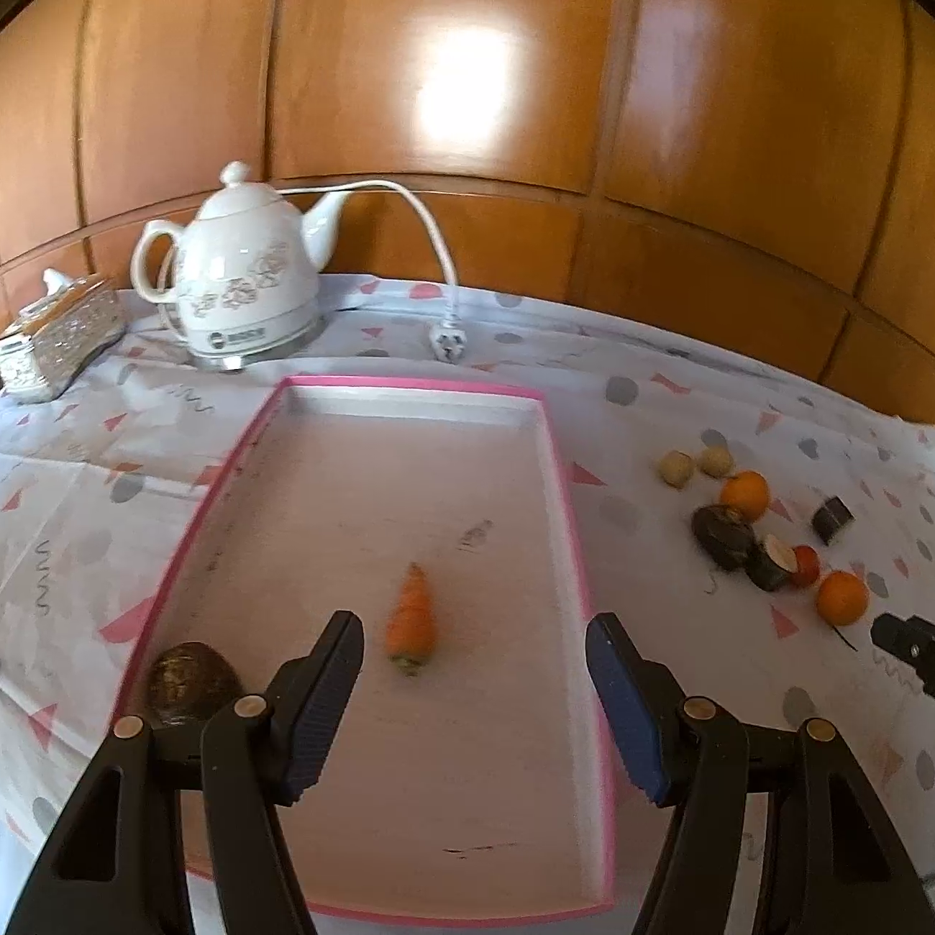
Tell me the width of the orange carrot in the real world. Reply in plain English.
Side to side, the width of the orange carrot is about 0.021 m.
Based on this photo, what's the distance between the kettle at (x=244, y=288) and the tray at (x=553, y=461)? Reply in plain English.
The distance separating the kettle and the tray is roughly 0.296 m.
At what distance from the camera does the kettle appear? Reply in plain English.
Seen from the camera, the kettle lies at a depth of 0.310 m.
